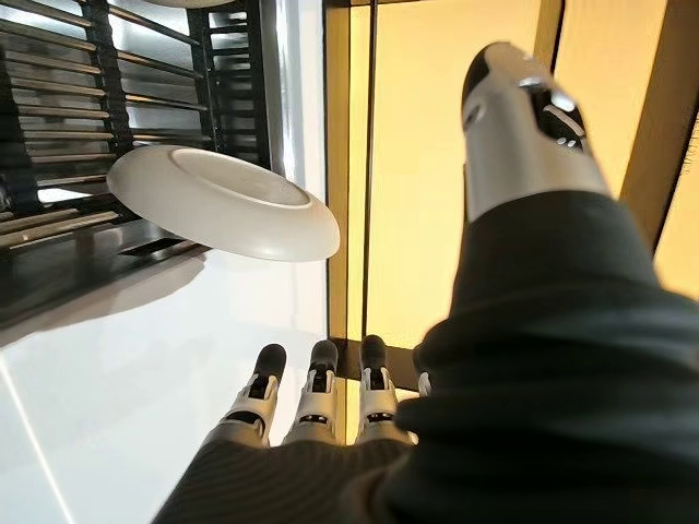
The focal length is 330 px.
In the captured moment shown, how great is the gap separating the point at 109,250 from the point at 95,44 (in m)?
0.17

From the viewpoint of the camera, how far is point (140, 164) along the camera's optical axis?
0.23m

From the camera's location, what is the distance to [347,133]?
0.51 m

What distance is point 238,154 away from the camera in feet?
1.21

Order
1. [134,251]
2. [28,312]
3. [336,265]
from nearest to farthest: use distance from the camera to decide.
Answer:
1. [28,312]
2. [134,251]
3. [336,265]

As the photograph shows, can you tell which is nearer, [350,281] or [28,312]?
[28,312]

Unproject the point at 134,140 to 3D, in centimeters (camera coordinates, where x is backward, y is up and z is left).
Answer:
(-29.4, 10.7, 18.3)

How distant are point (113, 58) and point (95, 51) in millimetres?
13

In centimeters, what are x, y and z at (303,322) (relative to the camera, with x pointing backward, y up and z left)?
(-50.3, -8.9, 6.2)

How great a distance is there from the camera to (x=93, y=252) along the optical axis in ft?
0.67

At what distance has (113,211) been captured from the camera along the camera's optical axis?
0.23 metres

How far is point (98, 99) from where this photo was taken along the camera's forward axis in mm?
263

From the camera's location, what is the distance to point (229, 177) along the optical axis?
0.28 meters

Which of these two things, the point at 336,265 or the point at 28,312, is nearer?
the point at 28,312

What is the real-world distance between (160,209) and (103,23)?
17.0 centimetres

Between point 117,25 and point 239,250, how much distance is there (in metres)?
0.21

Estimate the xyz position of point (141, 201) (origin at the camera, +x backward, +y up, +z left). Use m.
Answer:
(-0.209, 0.039, 0.126)

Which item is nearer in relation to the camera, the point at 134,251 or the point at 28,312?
the point at 28,312

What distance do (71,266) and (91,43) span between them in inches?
7.18

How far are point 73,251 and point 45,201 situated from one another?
66 millimetres

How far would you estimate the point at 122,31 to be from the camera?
0.27 metres

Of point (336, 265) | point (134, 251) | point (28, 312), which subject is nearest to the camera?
point (28, 312)

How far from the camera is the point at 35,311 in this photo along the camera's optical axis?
0.16 metres
